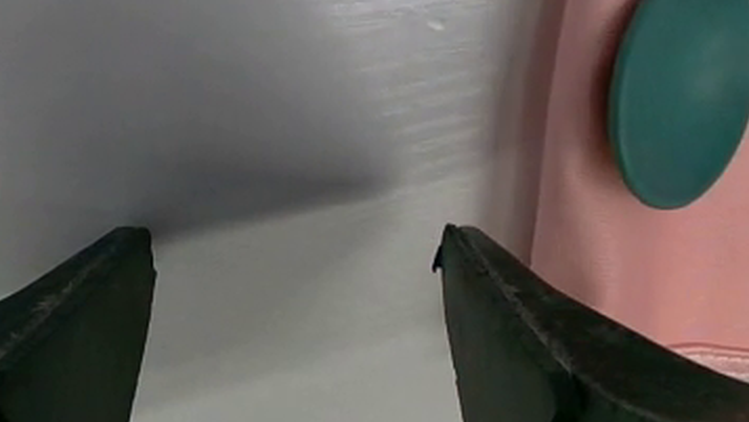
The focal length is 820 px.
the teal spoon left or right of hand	right
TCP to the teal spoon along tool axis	2 cm
